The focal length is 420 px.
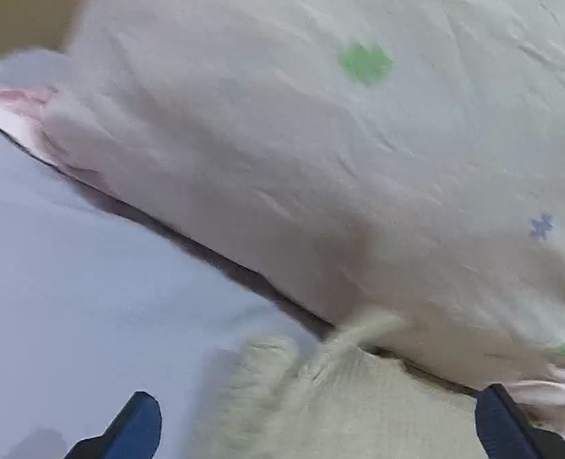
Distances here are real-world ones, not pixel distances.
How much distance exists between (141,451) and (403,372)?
212mm

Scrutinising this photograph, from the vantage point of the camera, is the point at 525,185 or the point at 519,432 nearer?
the point at 519,432

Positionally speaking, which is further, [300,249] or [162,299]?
[300,249]

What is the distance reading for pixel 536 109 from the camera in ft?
0.640

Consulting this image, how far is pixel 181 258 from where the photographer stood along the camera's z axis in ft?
0.779

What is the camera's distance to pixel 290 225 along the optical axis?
228mm

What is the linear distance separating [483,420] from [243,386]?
5.06 inches

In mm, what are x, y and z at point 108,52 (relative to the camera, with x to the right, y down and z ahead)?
(-105, -109, 223)

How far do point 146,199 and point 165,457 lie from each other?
14.3cm

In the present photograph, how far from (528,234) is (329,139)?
12.6 centimetres

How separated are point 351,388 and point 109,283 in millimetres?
148

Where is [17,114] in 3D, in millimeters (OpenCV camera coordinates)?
(-192, -88, 252)

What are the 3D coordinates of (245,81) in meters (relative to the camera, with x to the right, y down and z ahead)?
(-0.020, -0.076, 0.206)

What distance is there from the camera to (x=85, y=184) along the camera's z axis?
243mm

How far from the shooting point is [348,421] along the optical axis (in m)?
0.214

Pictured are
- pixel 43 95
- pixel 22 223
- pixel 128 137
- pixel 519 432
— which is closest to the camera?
pixel 519 432

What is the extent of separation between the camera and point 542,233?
212 mm

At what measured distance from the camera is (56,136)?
0.241 metres

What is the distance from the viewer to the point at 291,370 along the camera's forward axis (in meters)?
0.221

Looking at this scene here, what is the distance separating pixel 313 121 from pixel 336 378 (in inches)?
5.66

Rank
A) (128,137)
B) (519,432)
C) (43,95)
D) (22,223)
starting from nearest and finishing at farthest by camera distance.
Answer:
(519,432) → (22,223) → (128,137) → (43,95)

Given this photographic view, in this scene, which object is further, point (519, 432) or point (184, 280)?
point (184, 280)

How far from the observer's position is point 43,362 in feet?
0.503
